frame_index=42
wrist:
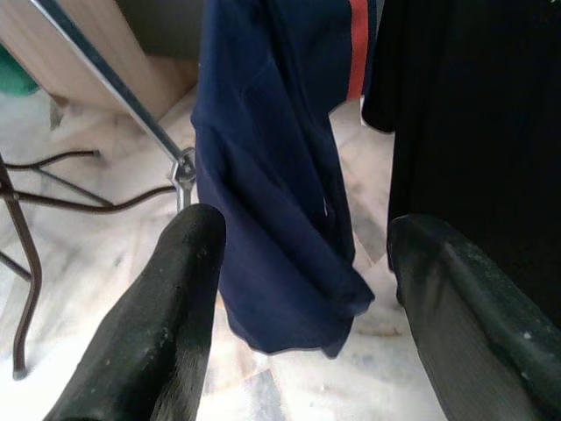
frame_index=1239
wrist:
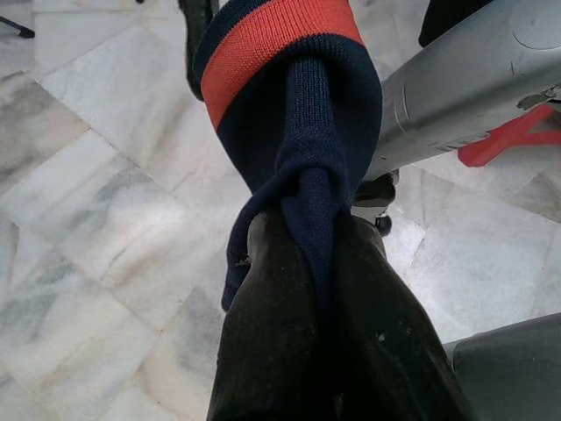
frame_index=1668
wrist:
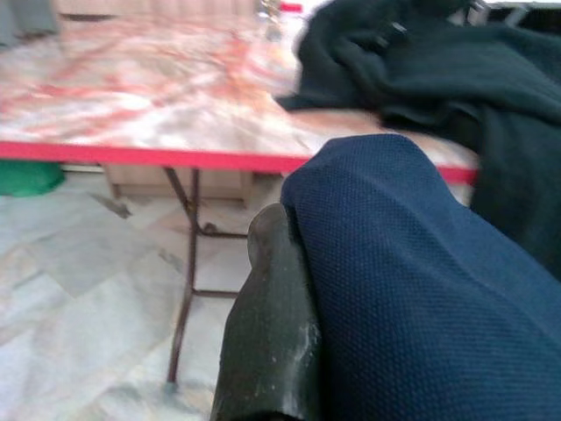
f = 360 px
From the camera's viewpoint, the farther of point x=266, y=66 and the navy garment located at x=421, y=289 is point x=266, y=66.
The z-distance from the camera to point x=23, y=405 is 827 mm.
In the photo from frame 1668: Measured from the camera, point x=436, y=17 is 412 mm away.
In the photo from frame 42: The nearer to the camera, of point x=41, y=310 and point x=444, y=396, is point x=444, y=396.
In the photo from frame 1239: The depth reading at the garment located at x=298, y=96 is 84 mm.
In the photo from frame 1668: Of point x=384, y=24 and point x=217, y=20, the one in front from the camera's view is point x=384, y=24.
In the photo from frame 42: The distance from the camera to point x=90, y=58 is 487 mm.
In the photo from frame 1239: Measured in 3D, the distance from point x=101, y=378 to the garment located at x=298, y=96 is 923 mm.
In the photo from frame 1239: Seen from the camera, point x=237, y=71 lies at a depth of 101 mm.
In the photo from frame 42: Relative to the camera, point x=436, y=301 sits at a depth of 75 mm.
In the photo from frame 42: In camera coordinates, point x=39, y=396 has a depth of 774 mm.
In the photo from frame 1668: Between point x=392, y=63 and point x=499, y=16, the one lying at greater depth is point x=499, y=16.
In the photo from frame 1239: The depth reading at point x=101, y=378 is 802 mm.
